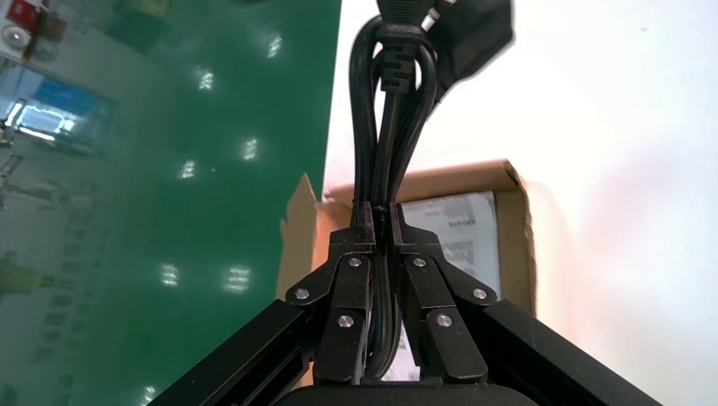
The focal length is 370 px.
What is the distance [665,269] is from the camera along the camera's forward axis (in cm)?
23.7

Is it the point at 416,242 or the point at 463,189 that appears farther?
the point at 463,189

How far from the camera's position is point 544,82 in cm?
30.8

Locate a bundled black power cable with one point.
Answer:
[386, 127]

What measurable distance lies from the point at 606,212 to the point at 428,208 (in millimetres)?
138

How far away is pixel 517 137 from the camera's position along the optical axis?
0.311m

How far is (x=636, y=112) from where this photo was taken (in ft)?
0.871

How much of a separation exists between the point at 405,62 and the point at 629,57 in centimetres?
23.9

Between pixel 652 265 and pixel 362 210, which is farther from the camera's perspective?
pixel 652 265

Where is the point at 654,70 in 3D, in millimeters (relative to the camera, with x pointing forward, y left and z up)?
(264, -214, 99)

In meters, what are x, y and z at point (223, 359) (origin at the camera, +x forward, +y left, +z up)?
(0.083, 0.031, -0.035)

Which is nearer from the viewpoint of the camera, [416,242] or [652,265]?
[416,242]

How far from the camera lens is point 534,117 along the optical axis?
30.7 cm

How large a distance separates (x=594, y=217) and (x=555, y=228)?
1.05 inches

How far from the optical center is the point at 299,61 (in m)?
1.539

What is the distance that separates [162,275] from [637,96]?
1.694 m

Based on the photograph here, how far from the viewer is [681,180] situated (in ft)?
0.796

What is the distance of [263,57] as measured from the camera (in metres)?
1.653
